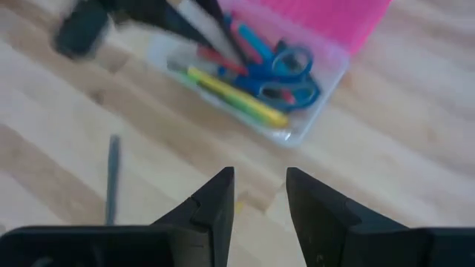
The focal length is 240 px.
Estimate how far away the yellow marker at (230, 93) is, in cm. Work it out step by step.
True span ≈ 13.9 cm
Opposite edges: (187, 70), (286, 125)
Span in the image = √((286 - 187)² + (125 - 70)²) = 113 px
Distance = focal length · true span / span in the image = 240 · 13.9 / 113 = 29.5 cm
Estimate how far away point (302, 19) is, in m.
0.327
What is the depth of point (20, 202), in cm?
29.0
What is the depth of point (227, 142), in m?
0.295
